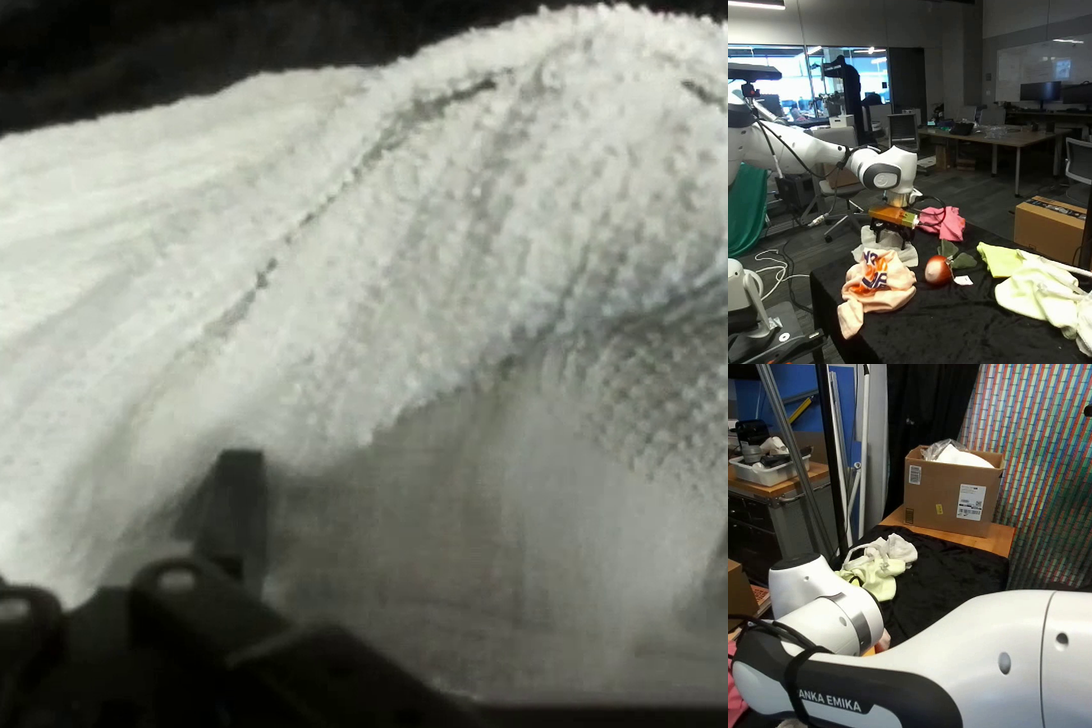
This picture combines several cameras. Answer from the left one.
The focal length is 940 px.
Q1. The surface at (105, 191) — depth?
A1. The range from the camera to the surface at (105, 191) is 15.6 cm.

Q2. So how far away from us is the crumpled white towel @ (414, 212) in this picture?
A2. In this image, the depth of the crumpled white towel @ (414, 212) is roughly 14.8 cm.

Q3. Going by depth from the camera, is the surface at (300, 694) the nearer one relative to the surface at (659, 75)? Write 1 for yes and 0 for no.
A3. 1

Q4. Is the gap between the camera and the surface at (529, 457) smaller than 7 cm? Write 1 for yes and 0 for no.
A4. 0

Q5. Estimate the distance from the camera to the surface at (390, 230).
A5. Relative to the camera, the surface at (390, 230) sits at a depth of 14.8 cm.

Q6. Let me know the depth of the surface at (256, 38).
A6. The surface at (256, 38) has a depth from the camera of 16.1 cm.

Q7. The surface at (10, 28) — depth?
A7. In camera coordinates, the surface at (10, 28) has a depth of 15.1 cm.

